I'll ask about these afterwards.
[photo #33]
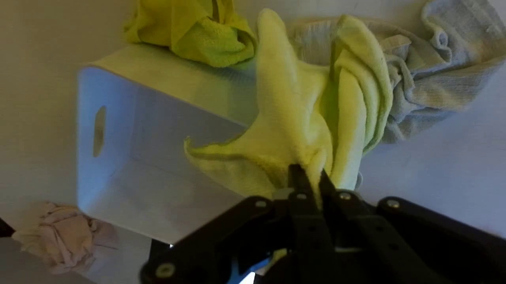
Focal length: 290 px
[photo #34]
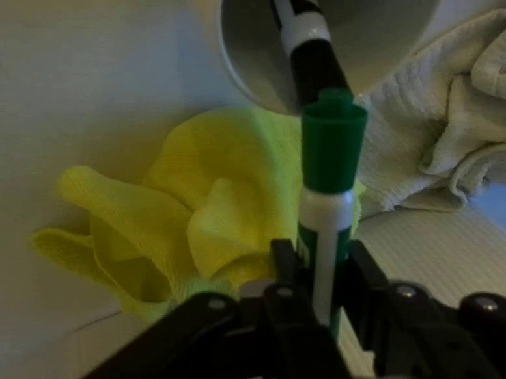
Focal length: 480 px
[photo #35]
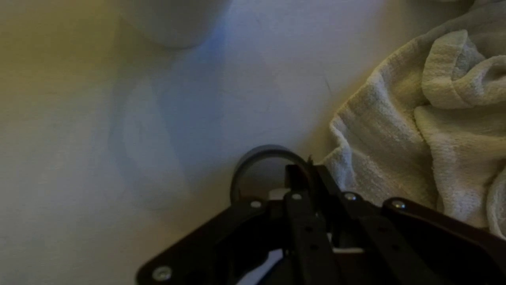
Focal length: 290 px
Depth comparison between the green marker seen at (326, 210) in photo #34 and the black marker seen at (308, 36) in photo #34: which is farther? black marker
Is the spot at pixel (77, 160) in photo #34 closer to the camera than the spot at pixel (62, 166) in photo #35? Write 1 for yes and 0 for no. 0
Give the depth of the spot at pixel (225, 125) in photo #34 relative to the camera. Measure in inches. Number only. 10.2
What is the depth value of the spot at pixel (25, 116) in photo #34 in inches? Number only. 9.8
